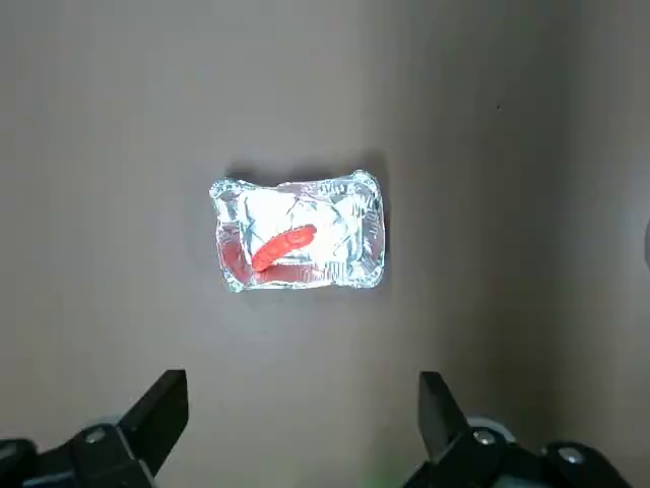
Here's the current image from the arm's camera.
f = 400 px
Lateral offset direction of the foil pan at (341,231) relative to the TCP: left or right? For the foil pan at (341,231), it's right.
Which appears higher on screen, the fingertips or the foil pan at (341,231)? In the image, the foil pan at (341,231) appears higher than the fingertips.
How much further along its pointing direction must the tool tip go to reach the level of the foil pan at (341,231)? 0.409 metres more.
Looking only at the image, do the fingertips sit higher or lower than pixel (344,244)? The fingertips are lower in the image.
